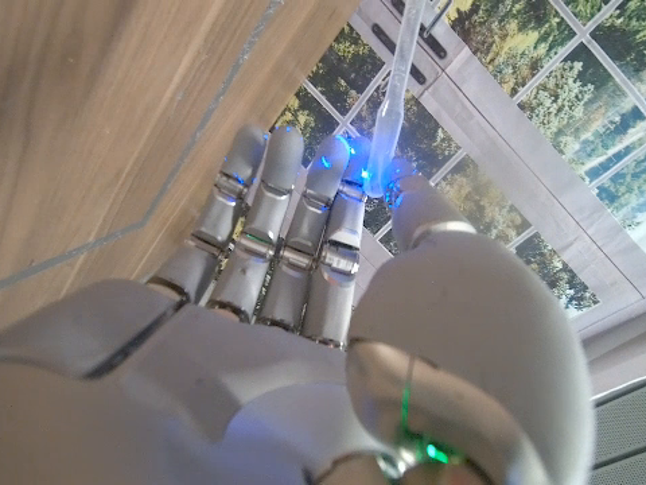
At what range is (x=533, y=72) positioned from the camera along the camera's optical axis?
495 millimetres

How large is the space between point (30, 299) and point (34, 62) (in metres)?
0.288

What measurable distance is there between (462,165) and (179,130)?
0.477 m

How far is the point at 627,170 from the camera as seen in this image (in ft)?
1.662

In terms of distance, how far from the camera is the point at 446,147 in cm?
56.0

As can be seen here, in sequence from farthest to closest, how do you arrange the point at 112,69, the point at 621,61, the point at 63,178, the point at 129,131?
the point at 621,61 > the point at 129,131 > the point at 63,178 > the point at 112,69

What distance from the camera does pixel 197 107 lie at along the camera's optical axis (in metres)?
0.335

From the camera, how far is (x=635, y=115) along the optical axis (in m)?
0.480

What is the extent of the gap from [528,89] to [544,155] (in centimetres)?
10.7

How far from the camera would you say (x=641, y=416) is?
109.1cm

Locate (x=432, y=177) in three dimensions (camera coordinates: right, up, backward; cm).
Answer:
(21.2, 11.6, -58.4)

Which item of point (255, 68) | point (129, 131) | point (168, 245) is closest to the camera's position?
point (129, 131)

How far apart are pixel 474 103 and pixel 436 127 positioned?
0.068m

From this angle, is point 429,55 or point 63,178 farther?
point 429,55

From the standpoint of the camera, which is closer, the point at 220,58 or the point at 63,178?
the point at 63,178

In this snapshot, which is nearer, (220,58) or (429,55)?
(220,58)

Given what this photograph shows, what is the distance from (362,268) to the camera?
0.685 metres

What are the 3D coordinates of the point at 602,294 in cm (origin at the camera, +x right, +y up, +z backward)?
(54.5, -9.4, -58.2)

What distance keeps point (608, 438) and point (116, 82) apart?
1728 millimetres

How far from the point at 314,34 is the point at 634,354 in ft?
2.662

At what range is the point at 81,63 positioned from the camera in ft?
0.632

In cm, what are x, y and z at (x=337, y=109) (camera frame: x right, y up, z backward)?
(2.7, 23.2, -58.0)

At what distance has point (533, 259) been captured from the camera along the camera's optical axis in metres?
0.593
